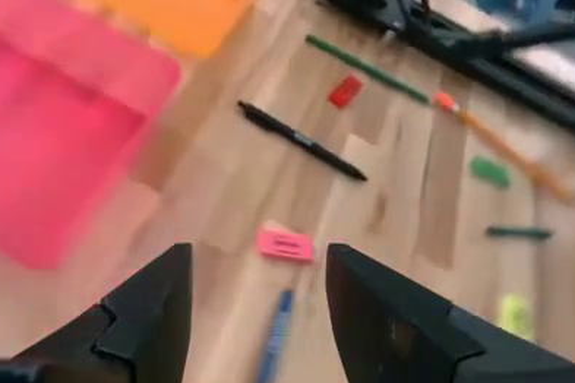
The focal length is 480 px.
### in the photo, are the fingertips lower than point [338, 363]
no

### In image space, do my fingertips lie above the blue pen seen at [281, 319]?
yes

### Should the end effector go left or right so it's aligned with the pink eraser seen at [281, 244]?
right

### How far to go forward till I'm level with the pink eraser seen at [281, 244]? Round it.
26 cm

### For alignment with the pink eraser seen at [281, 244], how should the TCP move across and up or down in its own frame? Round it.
right 4 cm, then down 12 cm

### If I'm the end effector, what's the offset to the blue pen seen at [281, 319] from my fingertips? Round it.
right 3 cm, then down 16 cm, then forward 21 cm

